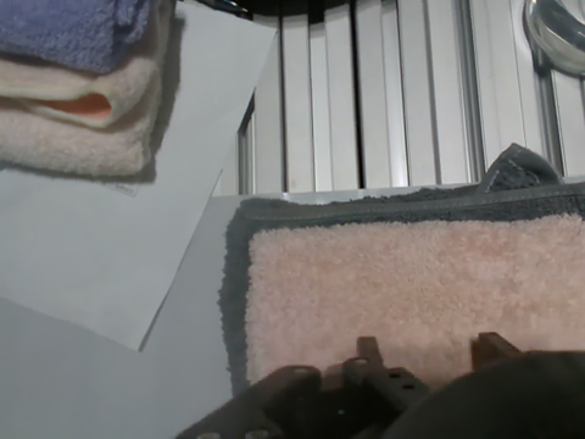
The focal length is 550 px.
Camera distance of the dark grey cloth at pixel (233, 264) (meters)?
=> 0.260 meters from the camera.
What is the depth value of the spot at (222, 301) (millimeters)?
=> I'd estimate 267 millimeters.
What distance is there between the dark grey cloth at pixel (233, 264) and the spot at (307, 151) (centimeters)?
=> ~10.4 centimeters
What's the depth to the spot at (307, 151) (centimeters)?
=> Close to 33.6 centimeters.
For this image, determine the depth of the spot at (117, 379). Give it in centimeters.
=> The spot at (117, 379) sits about 31.4 centimeters away.
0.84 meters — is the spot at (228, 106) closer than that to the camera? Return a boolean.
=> True
